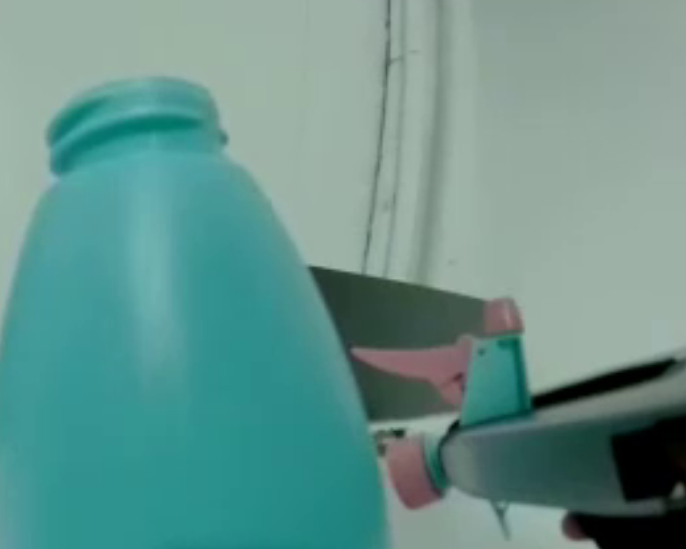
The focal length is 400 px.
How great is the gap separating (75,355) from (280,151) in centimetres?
81.4

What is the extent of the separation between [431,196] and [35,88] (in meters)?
0.887

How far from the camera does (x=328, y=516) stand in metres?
0.059

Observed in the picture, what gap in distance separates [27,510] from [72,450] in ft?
0.048

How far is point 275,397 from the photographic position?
6.3cm

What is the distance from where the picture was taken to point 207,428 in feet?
0.176

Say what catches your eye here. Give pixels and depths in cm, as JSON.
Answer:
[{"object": "spray bottle", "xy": [188, 545], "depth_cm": 4.5}]

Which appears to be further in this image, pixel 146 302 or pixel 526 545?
pixel 526 545

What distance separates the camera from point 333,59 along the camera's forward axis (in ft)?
2.967

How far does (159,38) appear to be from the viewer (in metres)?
0.641

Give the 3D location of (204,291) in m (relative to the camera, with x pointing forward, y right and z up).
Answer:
(0.063, -0.022, -0.002)

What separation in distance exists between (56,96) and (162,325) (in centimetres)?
68.3

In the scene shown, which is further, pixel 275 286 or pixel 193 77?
pixel 193 77

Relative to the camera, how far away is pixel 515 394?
0.162 metres

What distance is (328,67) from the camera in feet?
2.940

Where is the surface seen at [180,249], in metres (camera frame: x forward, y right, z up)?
(0.064, -0.026, 0.005)

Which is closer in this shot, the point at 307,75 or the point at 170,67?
the point at 170,67

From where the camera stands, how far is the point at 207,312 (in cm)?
6.2
